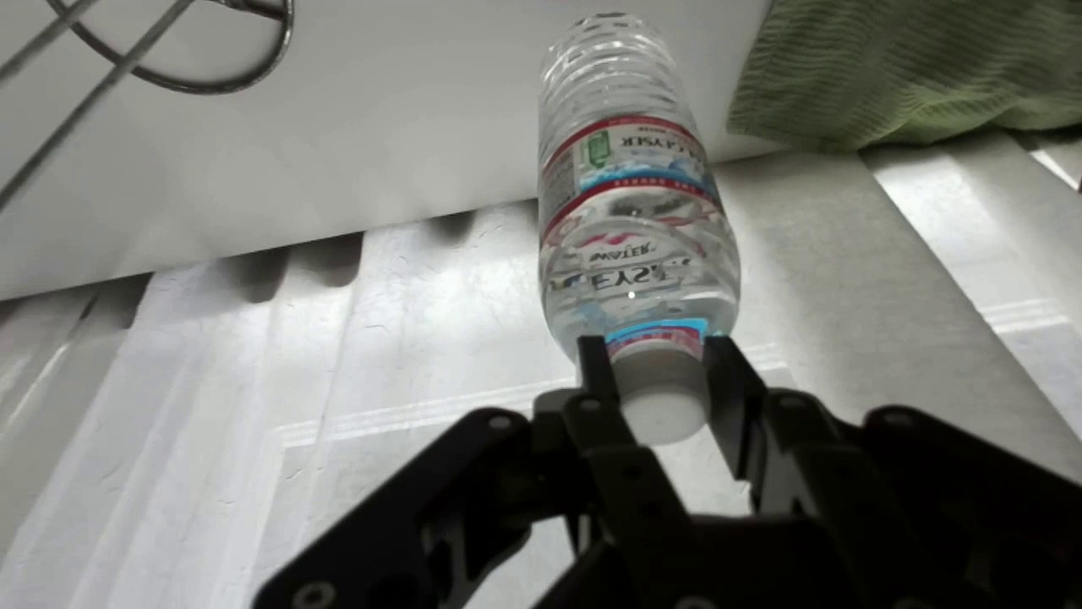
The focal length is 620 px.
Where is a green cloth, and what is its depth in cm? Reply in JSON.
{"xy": [869, 70], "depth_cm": 35.5}
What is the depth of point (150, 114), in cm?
37.5
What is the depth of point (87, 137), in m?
0.39
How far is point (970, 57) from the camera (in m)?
0.33
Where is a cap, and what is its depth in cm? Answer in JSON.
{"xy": [659, 373], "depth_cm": 16.2}
